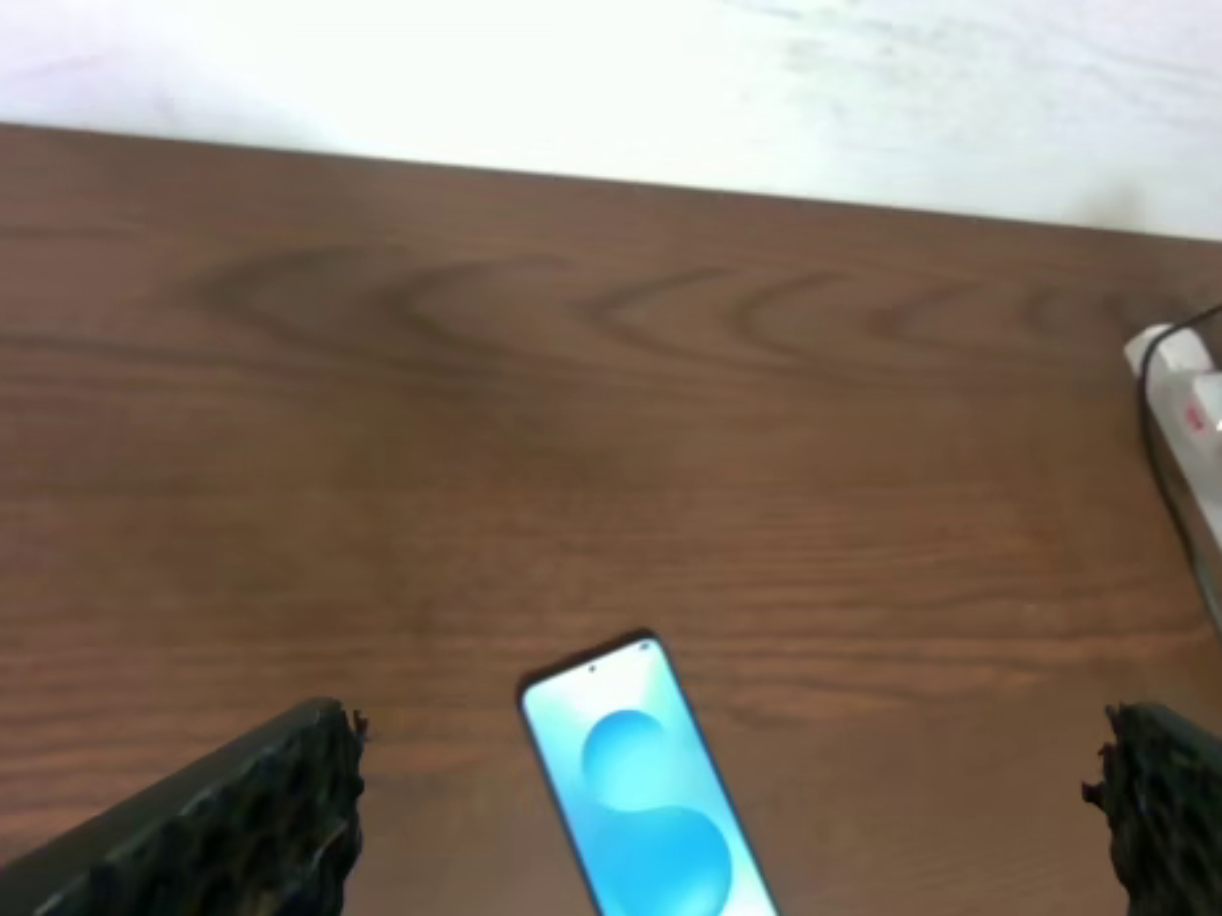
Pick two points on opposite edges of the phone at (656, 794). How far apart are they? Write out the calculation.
Physical size ≈ 7.1 cm
Edges: (569, 830), (713, 772)
Size in the image = √((713 - 569)² + (830 - 772)²) = 155 px
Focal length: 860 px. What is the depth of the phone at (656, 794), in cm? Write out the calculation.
Depth = focal length · physical size / size in the image = 860 · 7.1 / 155 = 39.4 cm
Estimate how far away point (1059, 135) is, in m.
0.614
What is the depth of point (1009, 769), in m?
0.475
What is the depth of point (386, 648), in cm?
39.0
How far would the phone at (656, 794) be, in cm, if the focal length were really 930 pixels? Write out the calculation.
Depth = focal length · physical size / size in the image = 930 · 7.1 / 155 = 42.6 cm
